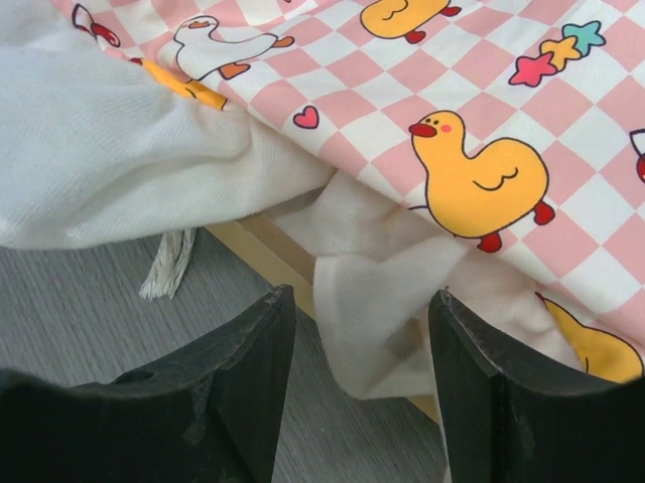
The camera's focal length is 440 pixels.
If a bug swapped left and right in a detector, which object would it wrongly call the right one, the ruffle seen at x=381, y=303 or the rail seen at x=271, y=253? The rail.
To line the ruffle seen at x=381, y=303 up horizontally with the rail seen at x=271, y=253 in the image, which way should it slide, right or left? Left.
